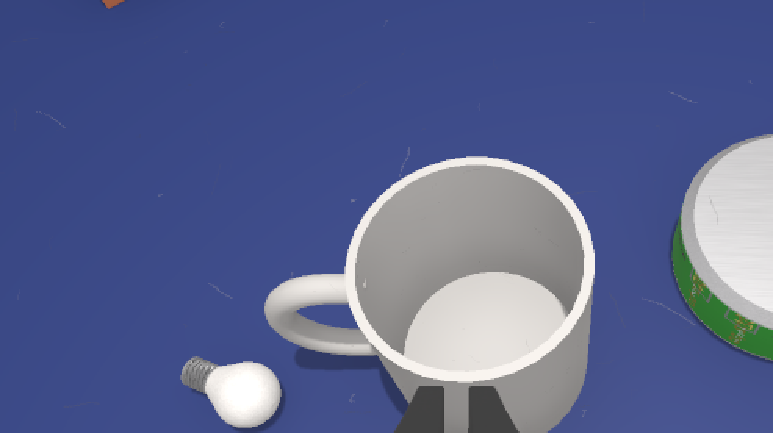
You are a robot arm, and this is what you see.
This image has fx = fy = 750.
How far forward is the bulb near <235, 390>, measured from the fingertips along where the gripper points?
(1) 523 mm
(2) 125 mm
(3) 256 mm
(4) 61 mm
(2)

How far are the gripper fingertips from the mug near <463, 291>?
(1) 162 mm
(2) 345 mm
(1)

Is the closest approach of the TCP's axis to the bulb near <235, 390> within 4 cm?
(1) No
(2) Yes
(1)

